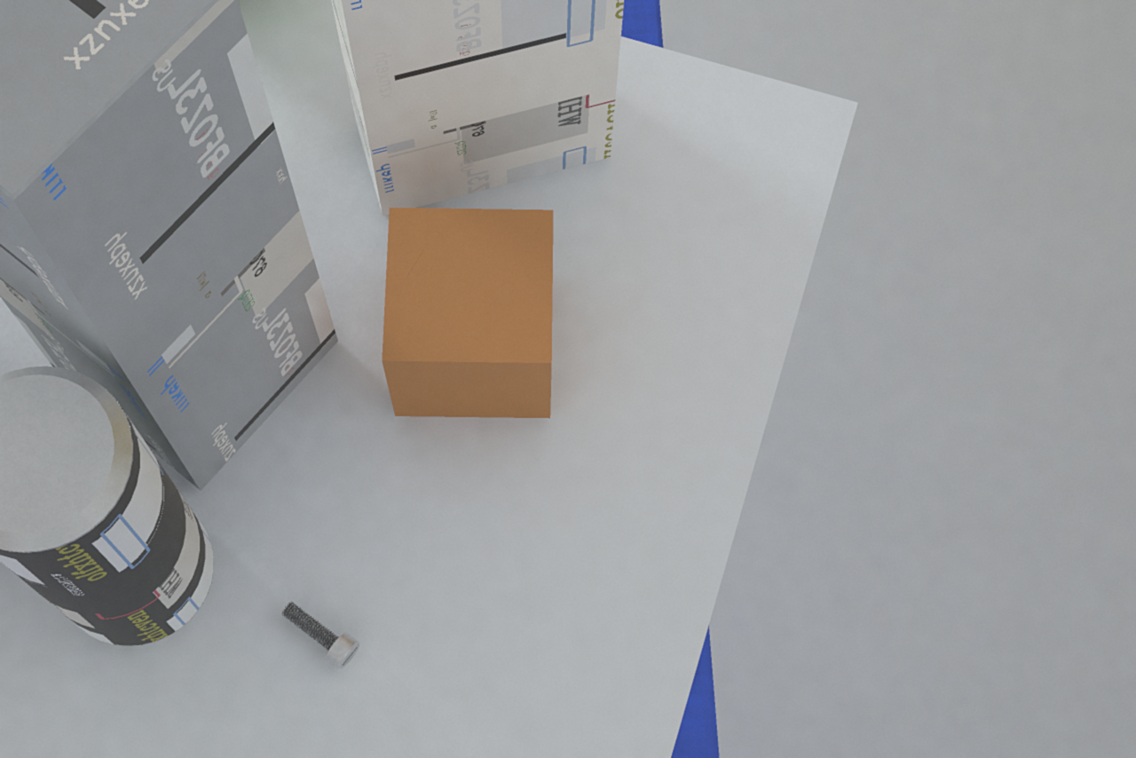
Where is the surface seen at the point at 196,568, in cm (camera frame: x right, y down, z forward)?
(-12.1, 6.2, 55.7)

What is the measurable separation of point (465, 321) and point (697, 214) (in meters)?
0.12

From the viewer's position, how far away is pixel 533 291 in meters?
0.56

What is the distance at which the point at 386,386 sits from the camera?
2.007ft

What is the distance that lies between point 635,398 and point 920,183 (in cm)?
92.5

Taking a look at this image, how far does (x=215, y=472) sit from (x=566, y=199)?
0.538 ft

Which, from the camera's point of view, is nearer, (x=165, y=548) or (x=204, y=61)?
(x=204, y=61)

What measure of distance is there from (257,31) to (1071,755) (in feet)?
3.03

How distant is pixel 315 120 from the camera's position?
0.65 m

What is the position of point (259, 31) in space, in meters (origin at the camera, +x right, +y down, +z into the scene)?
(-0.119, -0.135, 0.661)

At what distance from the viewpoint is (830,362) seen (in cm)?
141.7

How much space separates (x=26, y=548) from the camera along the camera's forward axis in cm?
45.5

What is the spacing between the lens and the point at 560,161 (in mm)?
636

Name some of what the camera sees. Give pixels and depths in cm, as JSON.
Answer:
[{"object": "block", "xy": [469, 312], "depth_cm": 56.2}, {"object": "bolt", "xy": [323, 635], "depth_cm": 57.2}]

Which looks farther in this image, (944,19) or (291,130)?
(944,19)

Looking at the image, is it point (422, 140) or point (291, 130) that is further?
point (291, 130)

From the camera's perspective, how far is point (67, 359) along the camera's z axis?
21.88 inches

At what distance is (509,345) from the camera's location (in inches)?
21.99
